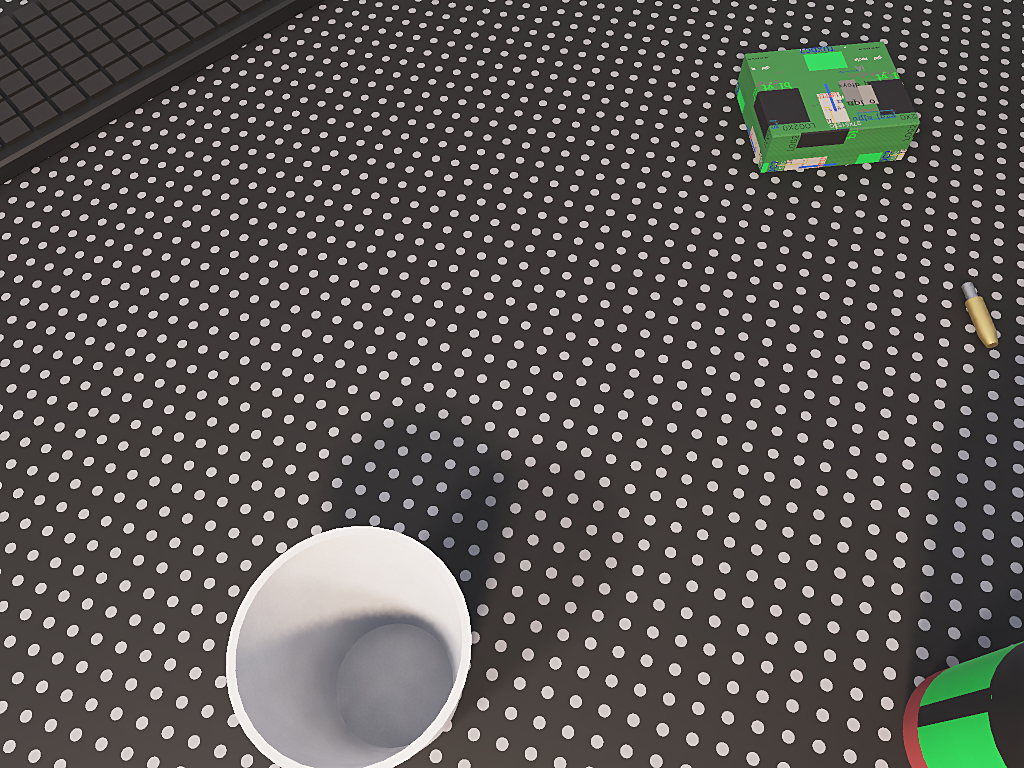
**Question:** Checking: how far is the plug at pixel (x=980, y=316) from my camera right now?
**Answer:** 41.3 centimeters

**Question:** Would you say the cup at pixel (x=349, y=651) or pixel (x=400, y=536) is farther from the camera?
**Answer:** The cup at pixel (x=349, y=651)

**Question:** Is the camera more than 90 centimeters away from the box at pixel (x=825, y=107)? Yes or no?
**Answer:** No

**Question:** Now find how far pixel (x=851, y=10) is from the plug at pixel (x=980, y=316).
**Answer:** 25.1 centimeters

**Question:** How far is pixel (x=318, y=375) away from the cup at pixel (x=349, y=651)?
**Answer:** 14.4 centimeters

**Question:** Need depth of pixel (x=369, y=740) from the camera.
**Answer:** 33.1 centimeters

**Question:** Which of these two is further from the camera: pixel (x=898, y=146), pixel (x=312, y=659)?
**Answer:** Pixel (x=898, y=146)

